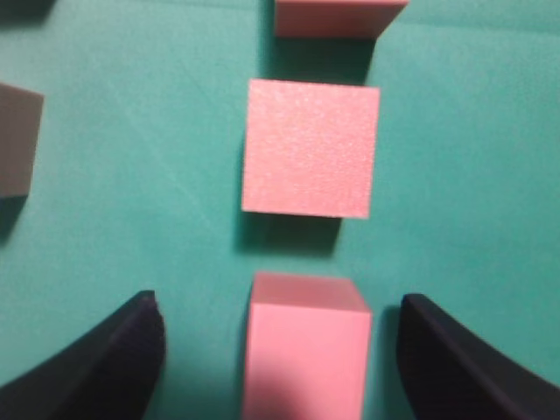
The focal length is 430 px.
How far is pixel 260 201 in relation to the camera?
0.10 m

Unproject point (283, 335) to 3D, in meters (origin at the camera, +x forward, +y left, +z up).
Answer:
(0.107, 0.000, -0.035)

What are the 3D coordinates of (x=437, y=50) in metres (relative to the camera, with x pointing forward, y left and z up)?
(0.129, -0.046, 0.043)

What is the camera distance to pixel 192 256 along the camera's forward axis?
130 mm

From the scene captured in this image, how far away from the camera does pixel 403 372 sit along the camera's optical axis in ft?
0.37

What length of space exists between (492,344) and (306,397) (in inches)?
2.68

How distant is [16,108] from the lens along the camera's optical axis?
113 mm

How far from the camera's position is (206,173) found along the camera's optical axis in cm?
12.8

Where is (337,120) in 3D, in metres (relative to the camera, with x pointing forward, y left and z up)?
(0.100, -0.013, 0.017)

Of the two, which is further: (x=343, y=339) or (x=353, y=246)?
(x=353, y=246)

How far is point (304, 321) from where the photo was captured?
4.18 inches

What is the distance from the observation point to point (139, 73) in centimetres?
12.4

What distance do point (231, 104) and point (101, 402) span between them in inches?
3.21

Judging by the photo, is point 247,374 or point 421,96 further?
point 421,96

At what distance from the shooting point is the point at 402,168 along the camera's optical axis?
0.13 meters

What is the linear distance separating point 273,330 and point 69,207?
0.07 metres

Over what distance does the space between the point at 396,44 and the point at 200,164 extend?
0.07m

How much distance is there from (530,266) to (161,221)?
11.6 cm

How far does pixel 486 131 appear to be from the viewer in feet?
0.43

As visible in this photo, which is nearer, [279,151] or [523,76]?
[279,151]

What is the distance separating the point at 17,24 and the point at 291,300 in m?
0.11
